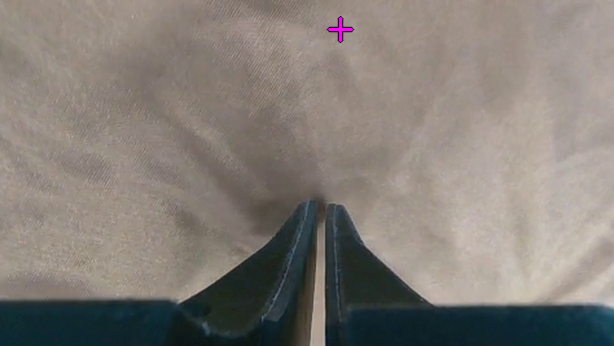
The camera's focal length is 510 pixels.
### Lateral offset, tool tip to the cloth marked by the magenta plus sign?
The left/right gap between the gripper fingers and the cloth marked by the magenta plus sign measures 0.6 cm right.

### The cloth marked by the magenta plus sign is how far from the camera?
From the look of it, the cloth marked by the magenta plus sign is 13.8 cm from the camera.

